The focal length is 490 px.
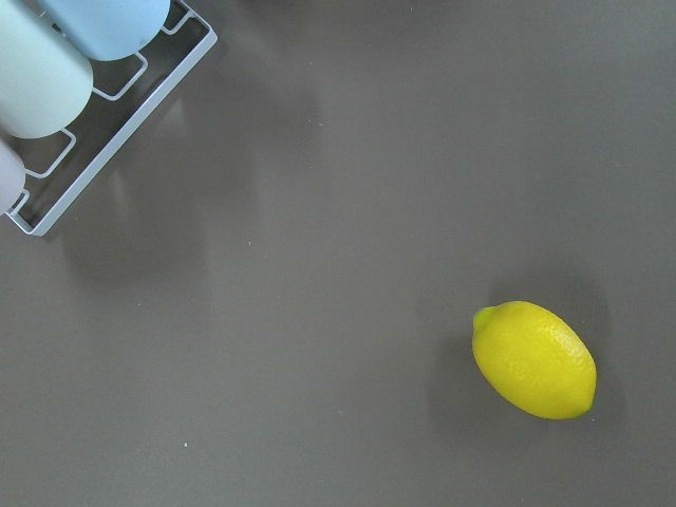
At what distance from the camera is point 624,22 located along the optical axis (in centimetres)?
37.7

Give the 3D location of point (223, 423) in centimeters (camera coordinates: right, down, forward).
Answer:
(-9.0, 13.0, 38.5)

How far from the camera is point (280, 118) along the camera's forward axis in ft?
1.317

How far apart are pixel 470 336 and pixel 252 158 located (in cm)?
22.2

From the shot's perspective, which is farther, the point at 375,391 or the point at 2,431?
the point at 2,431

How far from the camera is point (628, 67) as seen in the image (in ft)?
1.228

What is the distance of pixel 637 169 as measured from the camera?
367 millimetres

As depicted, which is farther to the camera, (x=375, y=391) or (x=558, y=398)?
(x=375, y=391)

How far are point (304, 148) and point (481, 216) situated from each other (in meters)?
0.149

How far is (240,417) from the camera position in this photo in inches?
15.10

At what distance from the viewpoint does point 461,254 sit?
376 millimetres

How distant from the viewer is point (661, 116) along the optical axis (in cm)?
36.8

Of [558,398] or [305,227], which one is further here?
[305,227]

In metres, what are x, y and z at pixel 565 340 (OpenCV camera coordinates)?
(0.143, 0.053, 0.310)

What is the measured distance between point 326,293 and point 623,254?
223 millimetres

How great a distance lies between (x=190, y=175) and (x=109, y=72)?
114mm

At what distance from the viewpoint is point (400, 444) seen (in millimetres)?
368

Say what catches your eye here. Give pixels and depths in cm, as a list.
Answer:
- cup rack [131, 126]: 40.9 cm
